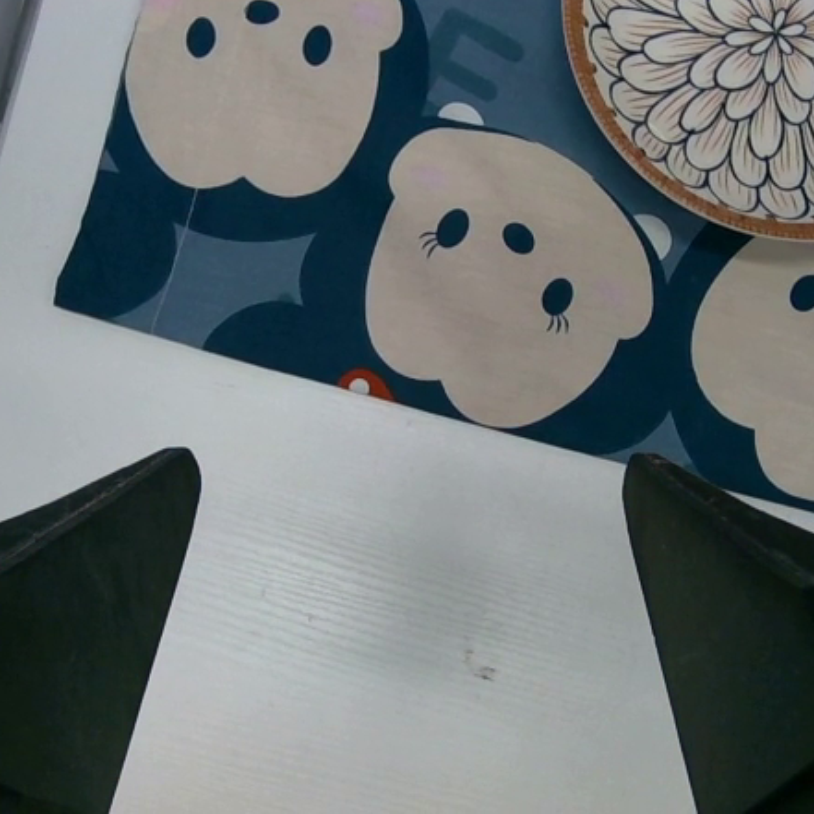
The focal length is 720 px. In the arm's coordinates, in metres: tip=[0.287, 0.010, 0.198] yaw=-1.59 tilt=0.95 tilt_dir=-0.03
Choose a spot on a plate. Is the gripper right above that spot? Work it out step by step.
Plate: pixel (787, 67)
Spot straight below the gripper: (424, 448)
Offset right in the picture ~ 0.166 m
Offset up in the picture ~ 0.174 m
Picture right, in the arm's axes = (cos(yaw), sin(yaw)) = (cos(-1.59), sin(-1.59)) = (-0.019, -1.000)
Picture up, in the arm's axes = (-sin(yaw), cos(yaw)) = (1.000, -0.019)
Move = offset right * picture right + offset up * picture up = 0.166 * (-0.019, -1.000) + 0.174 * (1.000, -0.019) = (0.171, -0.169) m
New position = tip + move = (0.287, 0.010) + (0.171, -0.169) = (0.458, -0.159) m
Length of the move = sqrt(0.171**2 + (-0.169)**2) = 0.240 m
Lined up (within 0.02 m)? 0.240 >= 0.02, so no
